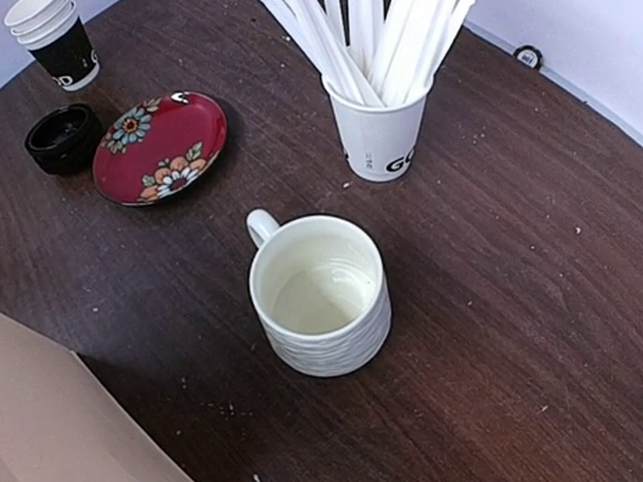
<question>To pick up the cup at [319, 293], how wide is it across? Reply in plain English.</question>
<answer>0.089 meters wide.</answer>
<question>In this picture, how far from the camera is the cup at [319, 293]? Reply in plain English.</question>
<answer>Roughly 0.376 meters from the viewpoint.</answer>
<question>camera to the red flowered plate distance pls
Reply in plain English.</question>
<answer>Roughly 0.475 meters.</answer>
